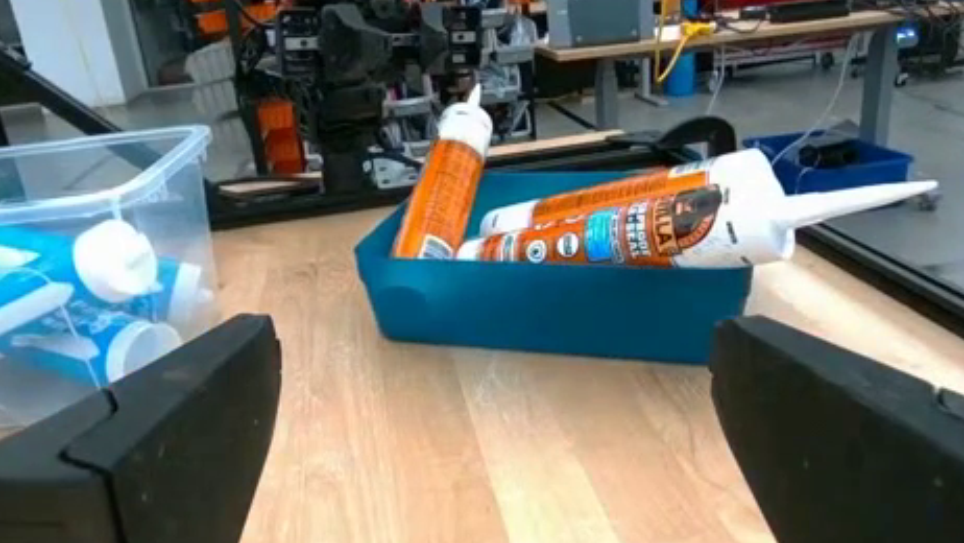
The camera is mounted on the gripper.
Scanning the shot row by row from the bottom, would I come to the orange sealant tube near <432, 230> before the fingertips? No.
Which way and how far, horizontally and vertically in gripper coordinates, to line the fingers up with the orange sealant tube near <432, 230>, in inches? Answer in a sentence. To line the gripper up with the orange sealant tube near <432, 230> in its own frame, it should move 0.3 inches left and 4.9 inches down.
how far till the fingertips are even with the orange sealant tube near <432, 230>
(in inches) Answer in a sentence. The orange sealant tube near <432, 230> is 14.1 inches ahead.
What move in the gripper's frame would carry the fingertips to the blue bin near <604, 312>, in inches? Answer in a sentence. Using the gripper's own axes, the move from the fingertips to the blue bin near <604, 312> is 3.8 inches right, 5.5 inches down and 10.4 inches forward.
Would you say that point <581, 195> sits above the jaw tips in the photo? Yes.
